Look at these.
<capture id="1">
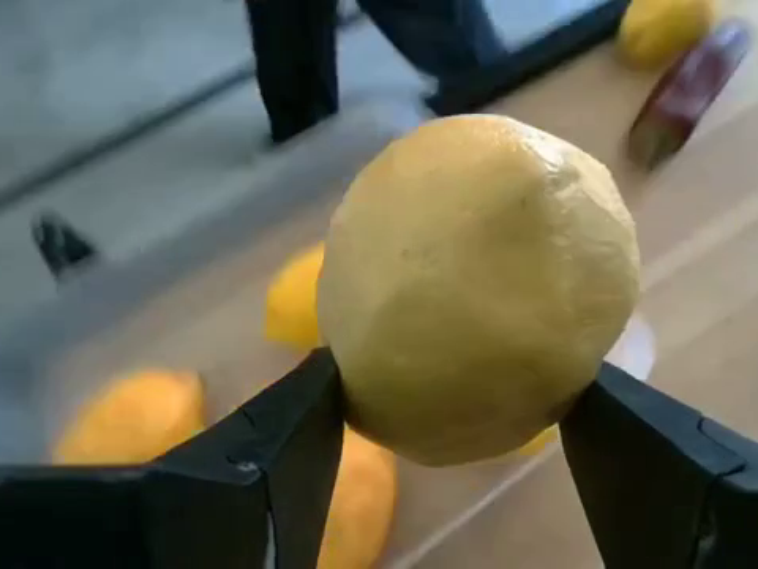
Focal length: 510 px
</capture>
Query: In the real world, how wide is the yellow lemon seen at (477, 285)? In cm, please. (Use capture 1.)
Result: About 5.4 centimeters
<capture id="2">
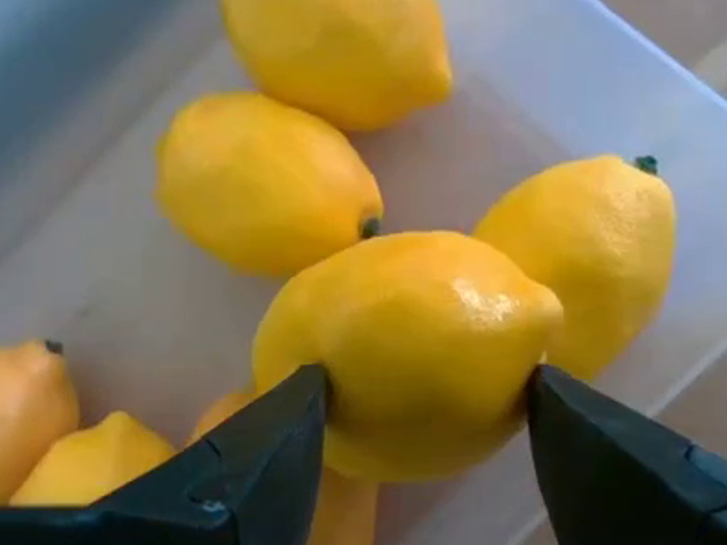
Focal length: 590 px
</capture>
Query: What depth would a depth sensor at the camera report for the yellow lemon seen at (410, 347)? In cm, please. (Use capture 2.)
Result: About 10.3 centimeters
